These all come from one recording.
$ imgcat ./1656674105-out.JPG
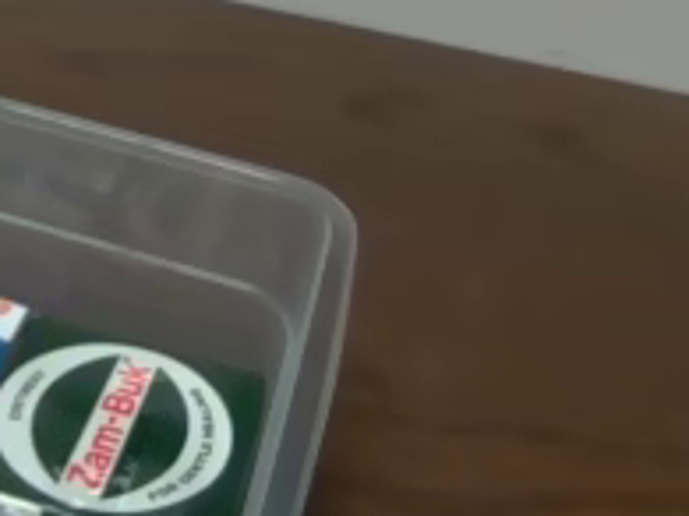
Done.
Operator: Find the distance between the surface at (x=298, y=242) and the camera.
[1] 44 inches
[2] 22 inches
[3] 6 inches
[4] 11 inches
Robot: 4
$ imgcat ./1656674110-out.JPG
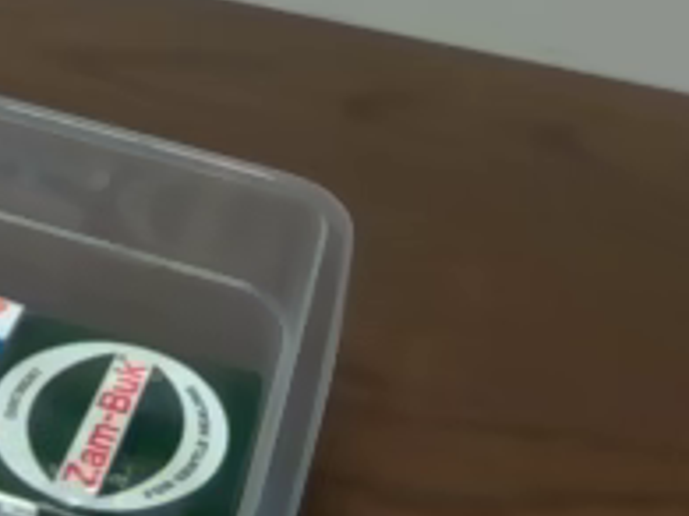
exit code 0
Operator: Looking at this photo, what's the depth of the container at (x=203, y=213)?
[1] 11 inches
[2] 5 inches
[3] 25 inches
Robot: 1
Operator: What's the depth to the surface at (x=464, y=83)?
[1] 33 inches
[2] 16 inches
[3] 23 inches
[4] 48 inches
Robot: 3
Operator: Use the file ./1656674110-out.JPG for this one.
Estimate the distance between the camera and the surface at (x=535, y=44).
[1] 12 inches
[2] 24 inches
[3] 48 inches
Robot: 2
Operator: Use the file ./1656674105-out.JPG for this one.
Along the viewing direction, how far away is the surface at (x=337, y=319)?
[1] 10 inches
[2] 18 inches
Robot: 1
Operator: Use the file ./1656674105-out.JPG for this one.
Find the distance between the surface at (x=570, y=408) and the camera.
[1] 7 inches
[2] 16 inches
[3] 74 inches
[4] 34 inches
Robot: 2
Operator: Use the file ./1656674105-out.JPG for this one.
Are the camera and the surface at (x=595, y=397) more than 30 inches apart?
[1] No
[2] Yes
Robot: 1
